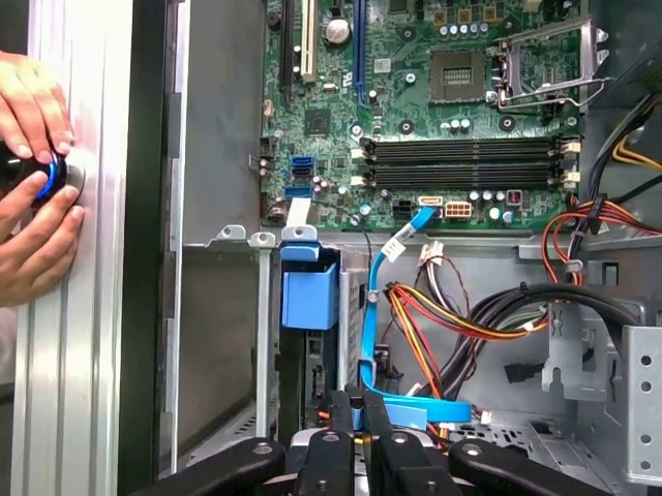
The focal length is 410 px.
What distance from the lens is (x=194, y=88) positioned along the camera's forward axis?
26.1 cm

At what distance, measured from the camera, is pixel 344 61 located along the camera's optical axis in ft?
1.124

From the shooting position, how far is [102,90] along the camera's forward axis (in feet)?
1.349

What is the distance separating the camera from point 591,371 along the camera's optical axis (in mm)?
259

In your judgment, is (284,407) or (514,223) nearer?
(284,407)

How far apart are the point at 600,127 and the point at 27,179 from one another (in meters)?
0.494

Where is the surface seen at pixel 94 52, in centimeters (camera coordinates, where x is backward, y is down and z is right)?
(-41.4, -20.6, -24.2)

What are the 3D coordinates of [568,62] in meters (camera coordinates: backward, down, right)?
(-0.305, -0.144, 0.179)

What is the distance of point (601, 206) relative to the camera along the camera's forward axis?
0.868ft

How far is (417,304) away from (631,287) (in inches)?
4.76

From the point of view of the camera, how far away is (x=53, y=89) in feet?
1.309

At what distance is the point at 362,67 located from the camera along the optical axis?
332mm

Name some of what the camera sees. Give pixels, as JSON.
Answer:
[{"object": "light-blue cable", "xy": [373, 311]}]

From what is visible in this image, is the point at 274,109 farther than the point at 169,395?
Yes

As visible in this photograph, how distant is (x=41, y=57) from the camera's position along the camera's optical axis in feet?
1.378

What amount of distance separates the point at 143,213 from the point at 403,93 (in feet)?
0.756

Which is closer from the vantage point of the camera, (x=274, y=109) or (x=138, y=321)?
(x=138, y=321)

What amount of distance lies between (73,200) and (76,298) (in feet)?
0.322
